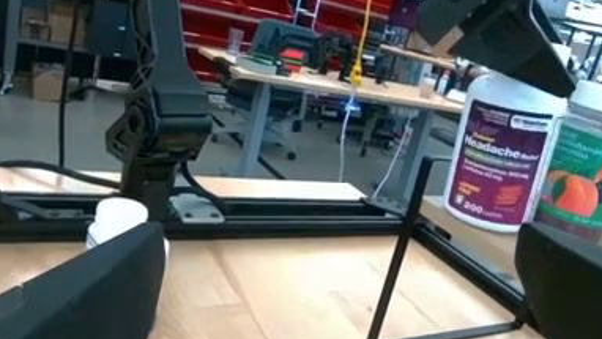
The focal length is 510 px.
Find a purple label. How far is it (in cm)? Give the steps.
Position in the image: (508, 160)
Edge pixels: (487, 221), (509, 110)
Size in the image = √((509 − 487)² + (221 − 110)²) = 113 px
Real size ≈ 7.9 cm
Depth = focal length × real size / size in the image = 510 × 7.9 / 113 = 35.7 cm
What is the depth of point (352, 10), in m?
4.899
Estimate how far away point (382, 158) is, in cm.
415.3
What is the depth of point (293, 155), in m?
3.706
